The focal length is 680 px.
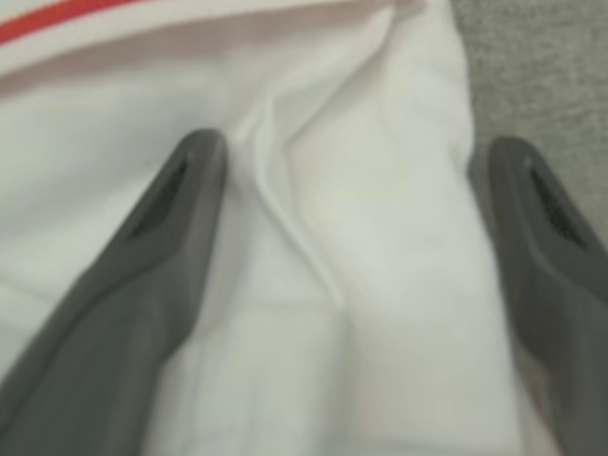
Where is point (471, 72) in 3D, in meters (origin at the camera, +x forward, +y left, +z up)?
(0.096, -0.025, 0.023)

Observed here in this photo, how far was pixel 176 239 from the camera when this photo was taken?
0.086 m

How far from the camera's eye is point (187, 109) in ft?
0.337

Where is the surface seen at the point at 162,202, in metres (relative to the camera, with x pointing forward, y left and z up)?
(0.091, 0.019, 0.004)

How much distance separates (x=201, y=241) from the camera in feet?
0.296

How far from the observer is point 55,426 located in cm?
6.9

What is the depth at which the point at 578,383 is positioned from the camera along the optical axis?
7.2 cm

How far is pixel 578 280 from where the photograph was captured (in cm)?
7.7

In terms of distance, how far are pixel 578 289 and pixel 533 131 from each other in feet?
0.080

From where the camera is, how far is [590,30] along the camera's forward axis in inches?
3.70

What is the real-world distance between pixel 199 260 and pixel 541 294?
0.042m

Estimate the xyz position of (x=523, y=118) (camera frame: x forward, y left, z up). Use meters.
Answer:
(0.091, -0.031, 0.015)

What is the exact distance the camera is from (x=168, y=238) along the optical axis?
86 millimetres

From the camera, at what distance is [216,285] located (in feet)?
0.300
